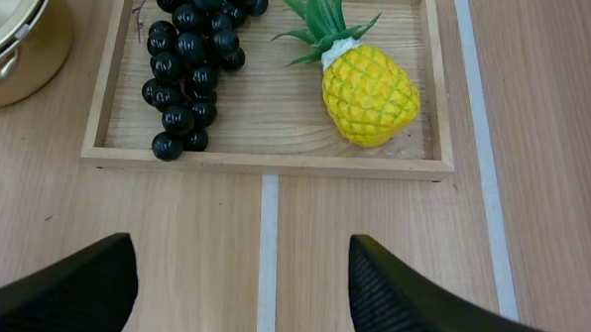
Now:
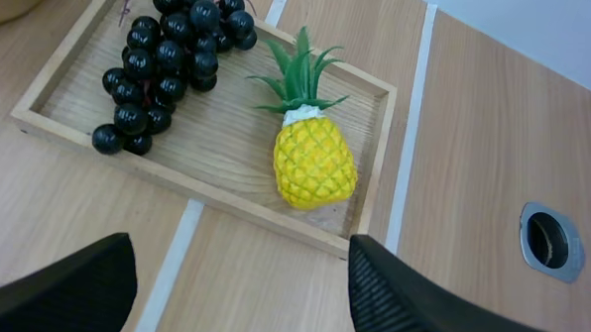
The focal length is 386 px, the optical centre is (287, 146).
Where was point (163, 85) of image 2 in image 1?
[195, 78]
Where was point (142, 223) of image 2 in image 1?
[228, 212]
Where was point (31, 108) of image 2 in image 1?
[95, 145]
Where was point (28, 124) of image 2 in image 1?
[98, 159]
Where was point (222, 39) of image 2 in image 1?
[234, 12]
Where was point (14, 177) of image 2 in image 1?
[107, 209]
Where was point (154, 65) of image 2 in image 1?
[180, 63]
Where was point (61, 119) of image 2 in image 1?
[124, 145]
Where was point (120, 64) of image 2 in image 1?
[152, 76]
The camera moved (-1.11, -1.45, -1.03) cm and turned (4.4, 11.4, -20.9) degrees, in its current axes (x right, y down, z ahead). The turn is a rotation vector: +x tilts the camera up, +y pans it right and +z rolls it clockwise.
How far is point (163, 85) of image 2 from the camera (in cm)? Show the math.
Same point in image 1: (195, 78)
Lens distortion: small
Without the rotation = (195, 78) rotated by (-4.4, -11.4, 20.9) degrees = (140, 60)
Disparity in y = 60 - 85 = -25 px
Pixels from centre = 60 - 146 = -86 px
Depth = (focal length × move down - pixels from centre × move ahead) / disparity = (386 × (-1.45) - (-86) × (-1.03)) / (-25) = (-559.7 - 88.58) / (-25) = -648.28 / (-25) = 25.9 cm
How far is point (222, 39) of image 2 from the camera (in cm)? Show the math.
Same point in image 1: (234, 12)
Lens distortion: small
Without the rotation = (234, 12) rotated by (-4.4, -11.4, 20.9) degrees = (204, 16)
Disparity in y = 16 - 39 = -23 px
Pixels from centre = 16 - 146 = -130 px
Depth = (focal length × move down - pixels from centre × move ahead) / disparity = (386 × (-1.45) - (-130) × (-1.03)) / (-23) = (-559.7 - 133.9) / (-23) = -693.6 / (-23) = 30.2 cm
